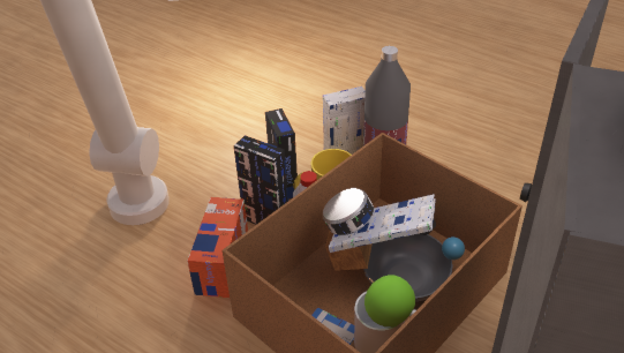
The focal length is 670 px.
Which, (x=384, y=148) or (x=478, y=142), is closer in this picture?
(x=384, y=148)

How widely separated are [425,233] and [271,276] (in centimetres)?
29.0

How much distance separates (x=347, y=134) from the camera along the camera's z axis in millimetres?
1379

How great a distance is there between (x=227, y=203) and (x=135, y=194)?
202 mm

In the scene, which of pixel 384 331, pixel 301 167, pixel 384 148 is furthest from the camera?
pixel 301 167

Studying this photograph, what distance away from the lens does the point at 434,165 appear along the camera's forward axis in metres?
1.20

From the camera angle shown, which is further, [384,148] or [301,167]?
[301,167]

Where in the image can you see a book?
[390, 224]

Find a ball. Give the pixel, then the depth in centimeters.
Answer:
[453,248], 115.9 centimeters

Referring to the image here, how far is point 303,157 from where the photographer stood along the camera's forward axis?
4.862 ft

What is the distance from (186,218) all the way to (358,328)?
461 mm

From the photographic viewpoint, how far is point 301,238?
3.975 ft

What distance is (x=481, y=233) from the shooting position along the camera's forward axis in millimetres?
1208

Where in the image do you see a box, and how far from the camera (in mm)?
[344, 120], 1352 mm

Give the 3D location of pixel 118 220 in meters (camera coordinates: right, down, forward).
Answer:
(-0.385, 0.088, 1.340)

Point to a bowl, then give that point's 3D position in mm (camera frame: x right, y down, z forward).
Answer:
(411,263), at (183, 160, 1235)

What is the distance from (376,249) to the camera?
123.4cm

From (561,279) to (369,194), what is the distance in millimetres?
873

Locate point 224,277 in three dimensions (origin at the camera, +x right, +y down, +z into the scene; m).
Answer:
(-0.151, 0.173, 1.162)

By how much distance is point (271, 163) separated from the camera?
1.19 metres

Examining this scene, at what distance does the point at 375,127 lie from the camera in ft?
4.26
